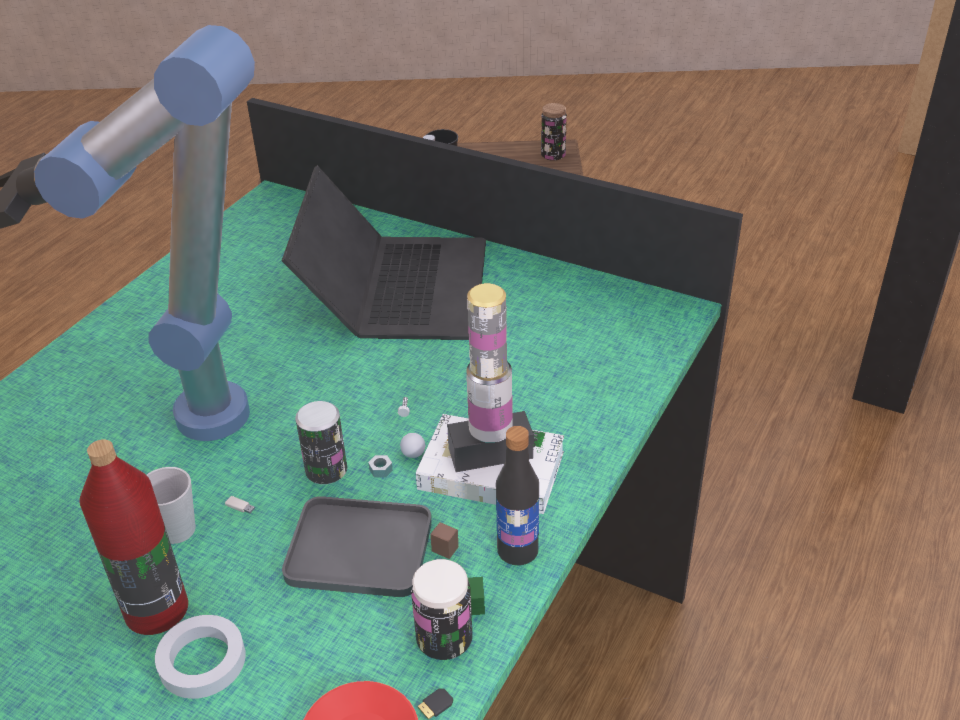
- What distance separates the point at [8, 489] from the plug at [239, 505]? Roughly is fine. Tell me briefly.
- The distance of the point at [8, 489] from the plug at [239, 505] is about 0.4 meters.
- How far is the point at [436, 531] to the point at [285, 471]? Roughly is fine. Tell me briefly.
- The Euclidean distance from the point at [436, 531] to the point at [285, 471] measures 0.3 meters.
- Estimate the distance that separates the point at [752, 179] and the can at [321, 442]. Roughly is fine. Tell me briefly.
- A string stretched from the point at [752, 179] to the can at [321, 442] would measure 2.9 meters.
